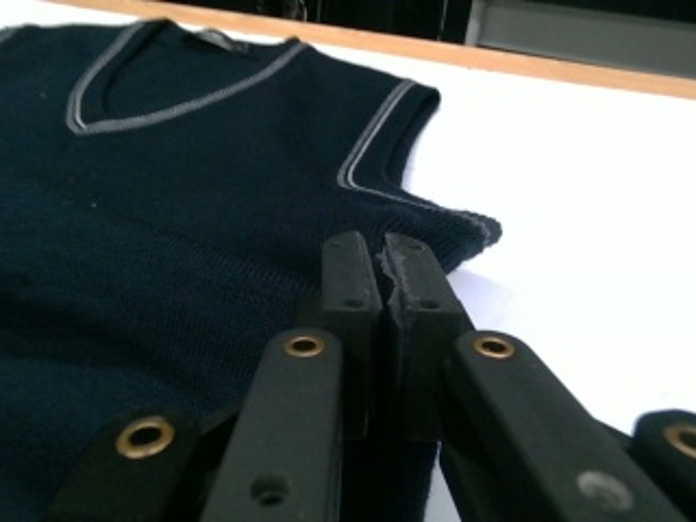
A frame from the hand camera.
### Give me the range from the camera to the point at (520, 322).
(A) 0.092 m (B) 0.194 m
B

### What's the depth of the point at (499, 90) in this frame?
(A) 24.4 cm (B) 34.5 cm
B

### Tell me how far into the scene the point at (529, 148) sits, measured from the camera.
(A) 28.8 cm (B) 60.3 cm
A

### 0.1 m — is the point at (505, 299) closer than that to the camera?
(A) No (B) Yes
A

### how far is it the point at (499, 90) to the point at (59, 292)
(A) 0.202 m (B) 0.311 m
B

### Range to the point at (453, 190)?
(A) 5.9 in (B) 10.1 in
B

